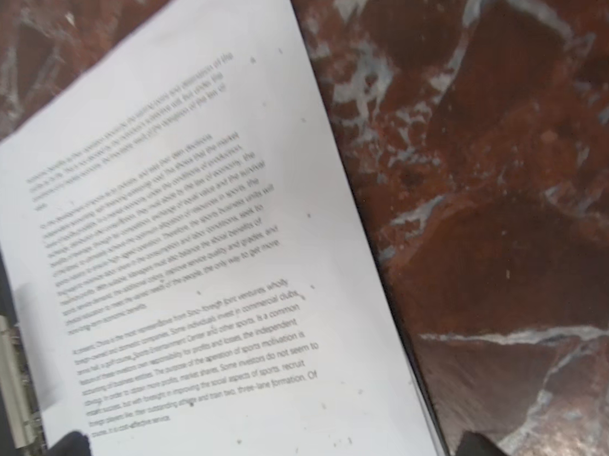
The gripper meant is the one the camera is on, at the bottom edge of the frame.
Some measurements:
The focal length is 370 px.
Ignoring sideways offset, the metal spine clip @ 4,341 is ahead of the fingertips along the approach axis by 10.1cm.
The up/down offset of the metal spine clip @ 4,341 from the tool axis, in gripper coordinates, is 5.4cm down.
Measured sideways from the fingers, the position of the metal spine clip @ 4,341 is 14.6cm to the left.
